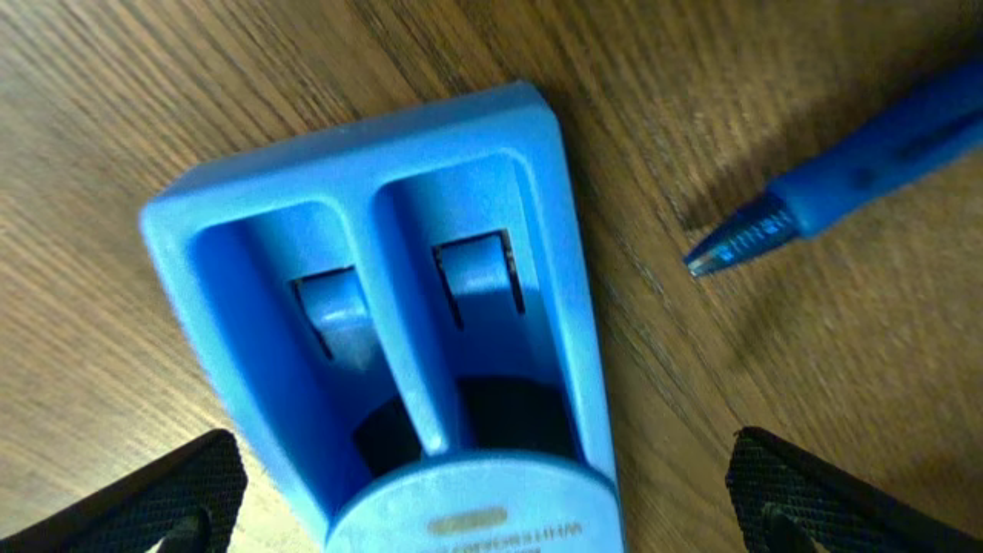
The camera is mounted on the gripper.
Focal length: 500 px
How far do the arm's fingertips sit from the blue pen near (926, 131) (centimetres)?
8.8
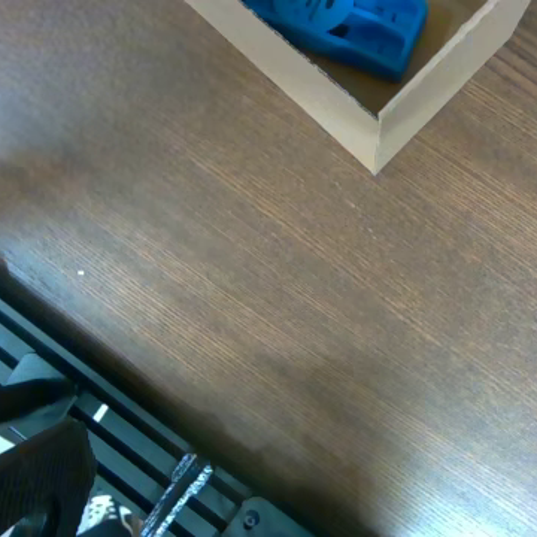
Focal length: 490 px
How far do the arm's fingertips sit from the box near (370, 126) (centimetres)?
19.6
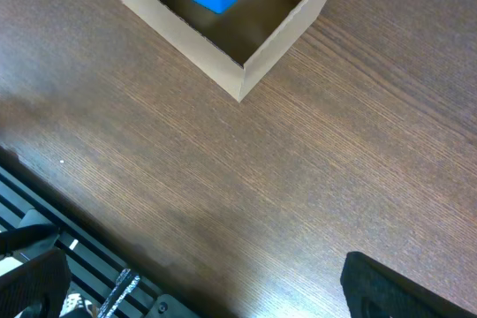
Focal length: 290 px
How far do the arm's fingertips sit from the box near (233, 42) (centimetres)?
29.9
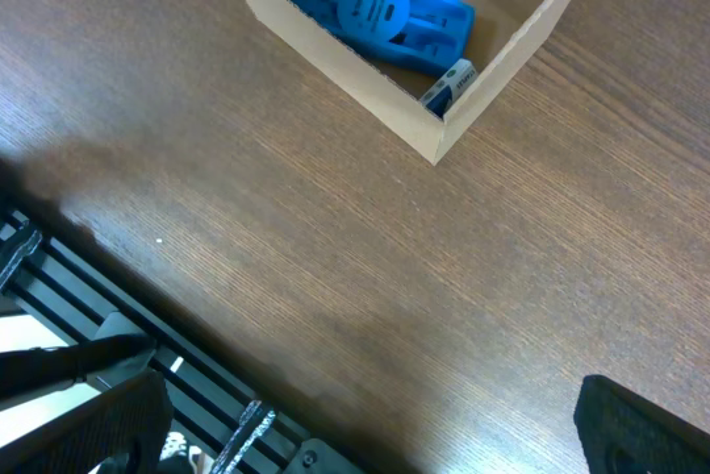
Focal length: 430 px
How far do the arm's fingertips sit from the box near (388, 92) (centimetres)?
21.4
